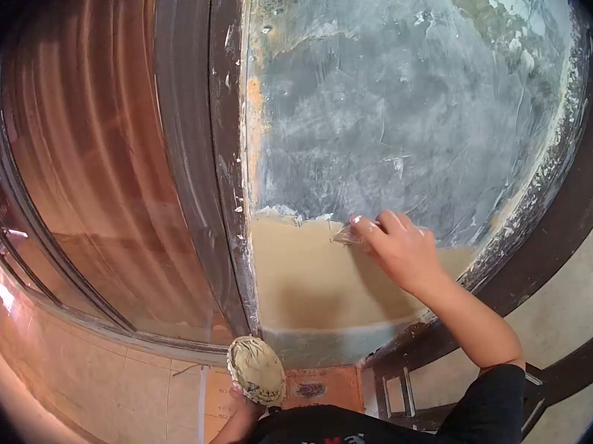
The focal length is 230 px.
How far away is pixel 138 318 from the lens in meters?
1.286

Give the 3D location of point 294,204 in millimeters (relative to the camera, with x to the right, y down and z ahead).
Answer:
(-3, -27, 338)

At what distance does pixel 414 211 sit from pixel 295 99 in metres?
0.266

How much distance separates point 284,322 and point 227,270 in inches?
12.53

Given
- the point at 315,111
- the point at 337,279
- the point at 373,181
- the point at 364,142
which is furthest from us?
the point at 337,279

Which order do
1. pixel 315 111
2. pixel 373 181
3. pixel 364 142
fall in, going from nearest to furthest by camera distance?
pixel 315 111 → pixel 364 142 → pixel 373 181

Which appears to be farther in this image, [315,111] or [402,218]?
[402,218]

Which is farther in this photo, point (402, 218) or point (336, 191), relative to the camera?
point (336, 191)

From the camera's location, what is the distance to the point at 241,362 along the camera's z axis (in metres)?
0.356

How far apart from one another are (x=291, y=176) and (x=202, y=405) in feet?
4.846

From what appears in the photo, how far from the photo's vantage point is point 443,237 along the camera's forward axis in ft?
1.333

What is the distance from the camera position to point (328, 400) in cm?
109.0

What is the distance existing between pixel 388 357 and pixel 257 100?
3.979ft

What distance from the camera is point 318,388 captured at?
114.0 centimetres

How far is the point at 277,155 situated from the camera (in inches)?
11.06

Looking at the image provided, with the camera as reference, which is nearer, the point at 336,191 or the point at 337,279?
the point at 336,191

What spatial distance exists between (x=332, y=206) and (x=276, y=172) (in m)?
0.101

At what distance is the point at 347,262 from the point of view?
0.438 metres

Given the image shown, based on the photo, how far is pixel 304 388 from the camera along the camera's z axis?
1.146 meters

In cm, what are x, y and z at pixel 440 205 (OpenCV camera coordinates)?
(25.6, -3.0, 34.6)

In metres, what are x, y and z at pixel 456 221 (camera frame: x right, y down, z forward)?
(0.320, -0.002, 0.375)

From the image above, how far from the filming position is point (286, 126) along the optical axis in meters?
0.255

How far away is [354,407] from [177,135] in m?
1.561
